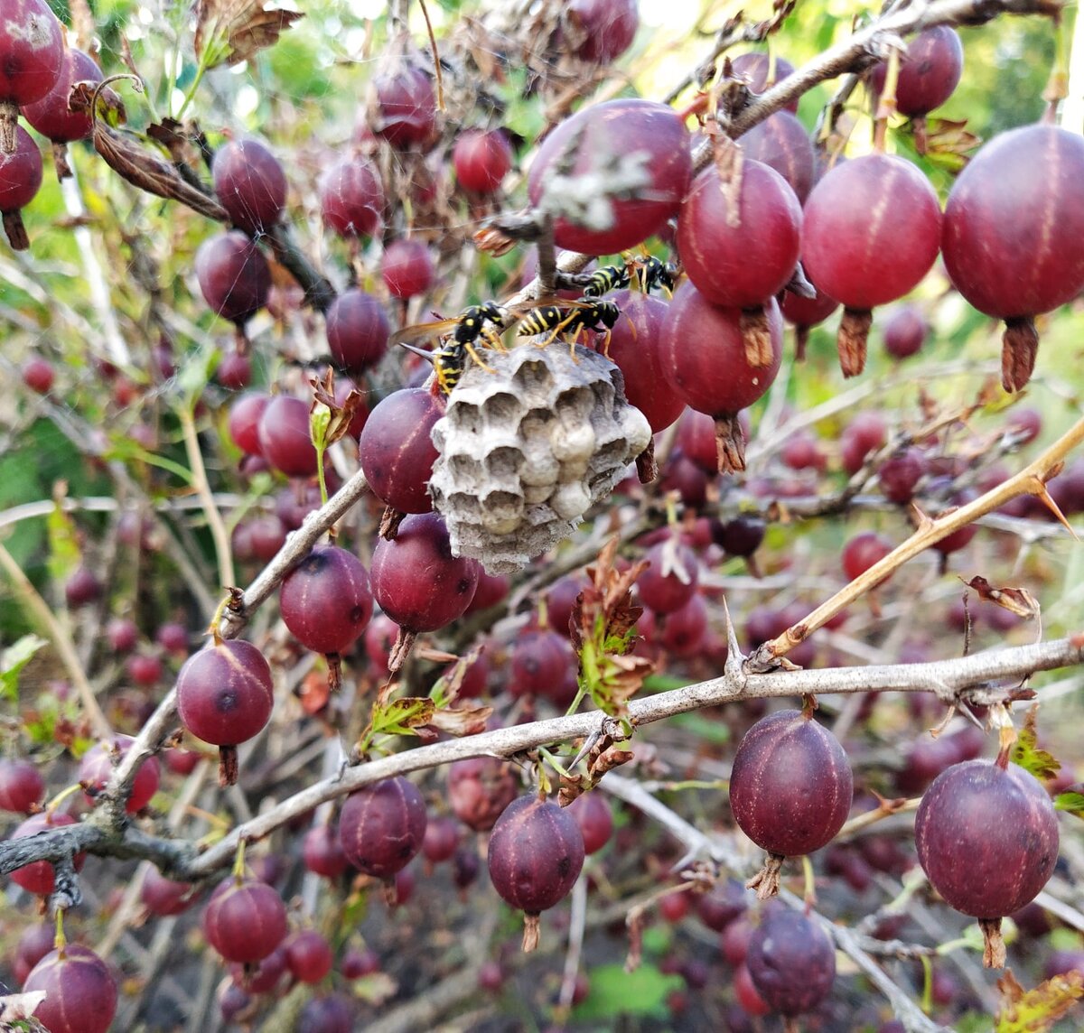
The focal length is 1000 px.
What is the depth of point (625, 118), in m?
0.111
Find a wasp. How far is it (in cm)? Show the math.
Pixel: (571, 320)
Edges: (519, 324), (620, 314)
Span in the image = sqrt((620 - 519)^2 + (324 - 314)^2) = 101 px
Actual span ≈ 1.3 cm
Depth = focal length * actual span / span in the image = 1000 * 1.3 / 101 = 12.9 cm
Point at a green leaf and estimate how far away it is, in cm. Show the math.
Pixel: (628, 993)
Edges: (575, 1008), (682, 984)
Span in the image = sqrt((682 - 575)^2 + (1008 - 984)^2) = 110 px
Actual span ≈ 3.4 cm
Depth = focal length * actual span / span in the image = 1000 * 3.4 / 110 = 30.9 cm
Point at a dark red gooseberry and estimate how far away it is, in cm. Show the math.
Pixel: (869, 241)
Edges: (844, 373), (884, 154)
Span in the image = sqrt((884 - 844)^2 + (373 - 154)^2) = 223 px
Actual span ≈ 2.6 cm
Depth = focal length * actual span / span in the image = 1000 * 2.6 / 223 = 11.7 cm
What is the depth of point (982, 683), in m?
0.127
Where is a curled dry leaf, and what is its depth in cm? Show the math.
Pixel: (140, 157)
Edges: (71, 95), (228, 221)
Span in the image = sqrt((228 - 71)^2 + (221 - 95)^2) = 201 px
Actual span ≈ 3.1 cm
Depth = focal length * actual span / span in the image = 1000 * 3.1 / 201 = 15.4 cm
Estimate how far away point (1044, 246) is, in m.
0.108
